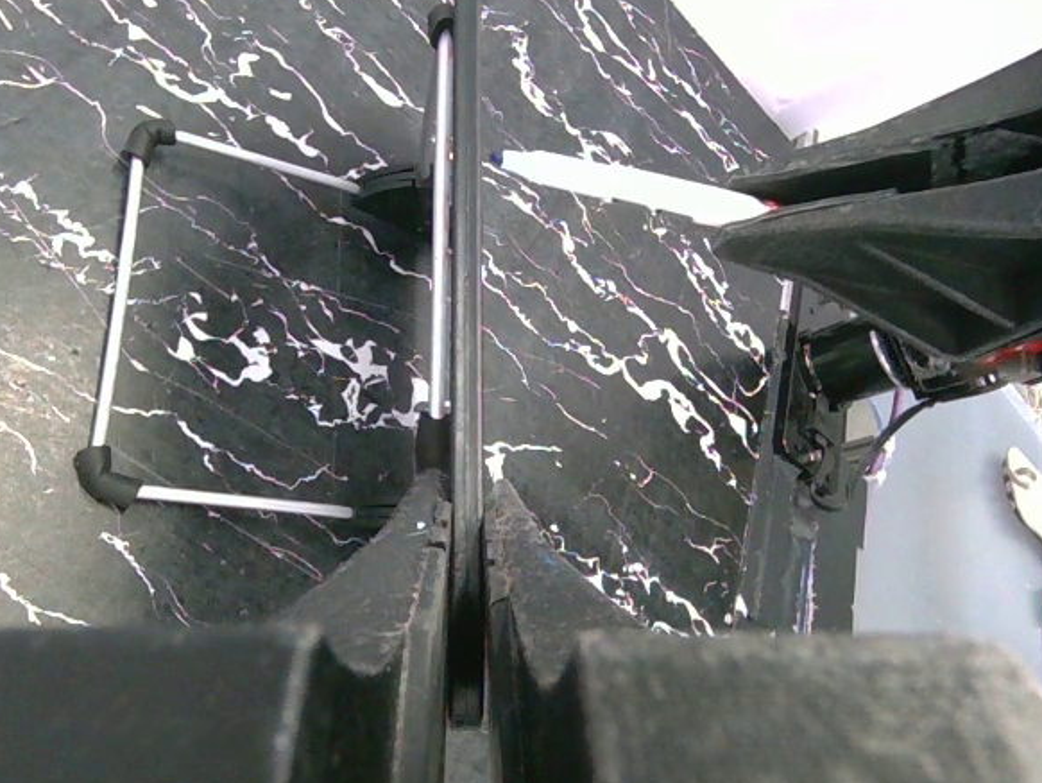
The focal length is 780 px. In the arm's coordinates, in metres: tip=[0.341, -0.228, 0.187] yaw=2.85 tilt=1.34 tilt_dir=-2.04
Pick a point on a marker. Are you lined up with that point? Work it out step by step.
Marker: at (711, 203)
Where the gripper would land if lowered straight down: (174, 598)
Offset right in the image ≈ 0.069 m
Offset up in the image ≈ 0.090 m
Image right, in the arm's axes = (cos(yaw), sin(yaw)) = (cos(2.85), sin(2.85)) = (-0.958, 0.287)
Image up, in the arm's axes = (-sin(yaw), cos(yaw)) = (-0.287, -0.958)
Move = offset right × image right + offset up × image up = 0.069 × (-0.958, 0.287) + 0.090 × (-0.287, -0.958) = (-0.092, -0.066) m
New position = tip + move = (0.341, -0.228) + (-0.092, -0.066) = (0.249, -0.294) m
Distance to move = √((-0.092)² + (-0.066)²) = 0.113 m
Lined up (within 0.02 m)? 0.113 ≥ 0.02, so no
